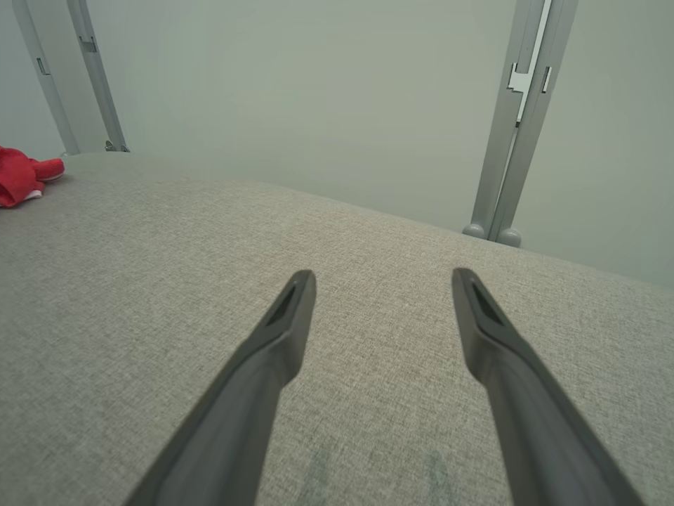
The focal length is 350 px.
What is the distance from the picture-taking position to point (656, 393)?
16.3 cm

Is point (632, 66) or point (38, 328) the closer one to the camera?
point (38, 328)

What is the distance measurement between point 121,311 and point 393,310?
6.33 inches

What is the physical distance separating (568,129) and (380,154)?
0.921 ft

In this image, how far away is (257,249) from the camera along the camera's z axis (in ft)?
0.89

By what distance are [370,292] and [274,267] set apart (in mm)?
71

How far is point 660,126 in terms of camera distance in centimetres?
38.9

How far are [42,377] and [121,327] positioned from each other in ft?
0.13

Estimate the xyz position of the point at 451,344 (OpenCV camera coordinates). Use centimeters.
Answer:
(6.5, 5.2, 19.0)

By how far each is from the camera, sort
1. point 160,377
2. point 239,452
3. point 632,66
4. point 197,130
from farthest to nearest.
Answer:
point 197,130 > point 632,66 > point 160,377 > point 239,452

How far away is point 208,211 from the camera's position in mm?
328

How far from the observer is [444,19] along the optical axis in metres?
0.45

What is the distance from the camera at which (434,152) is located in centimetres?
53.8

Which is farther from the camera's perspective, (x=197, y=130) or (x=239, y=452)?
(x=197, y=130)

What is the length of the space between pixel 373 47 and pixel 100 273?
18.36 inches

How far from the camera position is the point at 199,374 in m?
0.17

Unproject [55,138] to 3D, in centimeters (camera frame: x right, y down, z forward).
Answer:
(-60.1, -24.5, 77.6)

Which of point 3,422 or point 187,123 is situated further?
point 187,123

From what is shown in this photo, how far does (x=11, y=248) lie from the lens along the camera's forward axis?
27.6cm

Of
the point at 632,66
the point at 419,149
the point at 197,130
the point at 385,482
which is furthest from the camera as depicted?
the point at 197,130

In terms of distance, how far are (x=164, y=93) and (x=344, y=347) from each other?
2.483 feet

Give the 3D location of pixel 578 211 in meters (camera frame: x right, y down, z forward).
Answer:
(0.360, -0.062, 0.482)

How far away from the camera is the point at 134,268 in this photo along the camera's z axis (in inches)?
9.87
